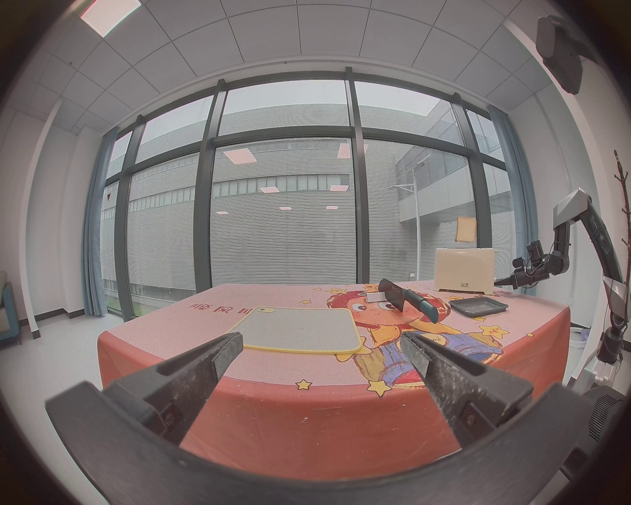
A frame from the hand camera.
[INFO] the spot at column 319, row 172 depth estimate: 1.5m
[INFO] distance from camera to the spot at column 233, row 196: 1.5m
[INFO] Distance (the spot at column 325, row 190, the spot at column 369, row 196): 0.4m
[INFO] distance camera to the spot at column 332, row 201: 1.5m
[INFO] the spot at column 359, row 115 distance from viewpoint: 1.3m
[INFO] distance from the spot at column 185, row 207 to the spot at column 332, row 201: 1.5m
[INFO] the spot at column 325, row 190 camera range: 1.5m
